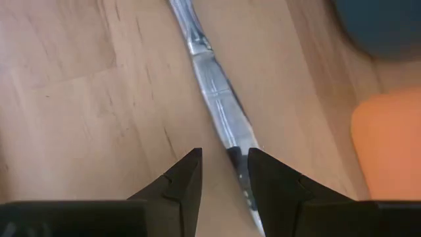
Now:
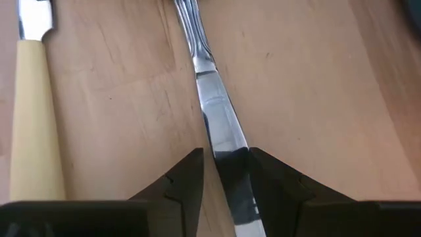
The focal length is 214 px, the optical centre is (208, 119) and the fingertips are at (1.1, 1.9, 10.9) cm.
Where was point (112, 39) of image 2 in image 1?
[48, 35]
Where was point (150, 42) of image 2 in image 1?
[89, 38]
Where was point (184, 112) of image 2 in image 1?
[126, 109]
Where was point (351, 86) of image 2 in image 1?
[288, 81]
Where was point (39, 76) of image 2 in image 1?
out of view
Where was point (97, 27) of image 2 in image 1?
[27, 20]
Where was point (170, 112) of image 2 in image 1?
[112, 109]
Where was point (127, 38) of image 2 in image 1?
[64, 35]
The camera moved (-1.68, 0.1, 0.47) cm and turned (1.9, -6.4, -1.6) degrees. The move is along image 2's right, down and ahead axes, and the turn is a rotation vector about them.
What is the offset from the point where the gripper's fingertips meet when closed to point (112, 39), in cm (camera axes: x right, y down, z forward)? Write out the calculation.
Same point in image 1: (48, 35)
Lens distortion: small
Corrected for the turn = (48, 35) rotated by (-1.9, 6.4, 1.6) degrees = (86, 45)
Shift in x = 86 - 112 = -26 px
Pixels from centre = 86 - 208 = -122 px
Depth = (focal length * move right - pixels from centre * move ahead) / shift = (214 * (-1.68) - (-122) * 0.47) / (-26) = (-359.52 - (-57.34)) / (-26) = -302.18 / (-26) = 11.6 cm
Right of the camera = (x - centre x) * depth / focal length = (112 - 208) * 11.6 / 214 = -5.2 cm
Down from the camera = (y - centre y) * depth / focal length = (39 - 119) * 11.6 / 214 = -4.3 cm
Offset = (right, down, depth) - fingertips = (-5.2, -4.3, 11.6) - (1.1, 1.9, 10.9) = (-6.3, -6.2, 0.7) cm
Between the fingers? no
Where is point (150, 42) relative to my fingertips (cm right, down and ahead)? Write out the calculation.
Same point in image 1: (89, 38)
Lens distortion: small
Corrected for the turn = (89, 38) rotated by (-1.9, 6.4, 1.6) degrees = (122, 47)
Shift in x = 122 - 150 = -28 px
Pixels from centre = 122 - 208 = -86 px
Depth = (focal length * move right - pixels from centre * move ahead) / shift = (214 * (-1.68) - (-86) * 0.47) / (-28) = (-359.52 - (-40.42)) / (-28) = -319.1 / (-28) = 11.4 cm
Right of the camera = (x - centre x) * depth / focal length = (150 - 208) * 11.4 / 214 = -3.1 cm
Down from the camera = (y - centre y) * depth / focal length = (42 - 119) * 11.4 / 214 = -4.1 cm
Offset = (right, down, depth) - fingertips = (-3.1, -4.1, 11.4) - (1.1, 1.9, 10.9) = (-4.2, -6.0, 0.5) cm
Between the fingers? no
